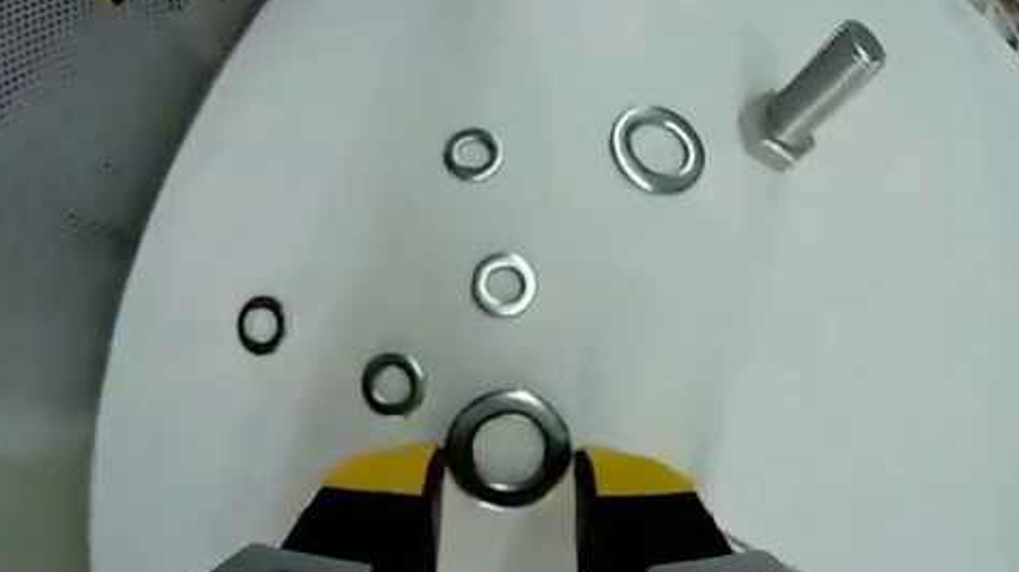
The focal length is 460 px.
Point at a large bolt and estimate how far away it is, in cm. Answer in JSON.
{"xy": [781, 123], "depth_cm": 13.7}
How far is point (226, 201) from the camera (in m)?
0.145
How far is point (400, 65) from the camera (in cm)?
16.2
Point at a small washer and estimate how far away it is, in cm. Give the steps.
Position in the image: (504, 263)
Edge pixels: (505, 254), (505, 317)
Apparent size = 317 − 254 = 63 px
True size ≈ 1.9 cm
Distance = focal length × true size ÷ apparent size = 460 × 1.9 ÷ 63 = 13.9 cm
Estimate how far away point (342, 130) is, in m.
0.153
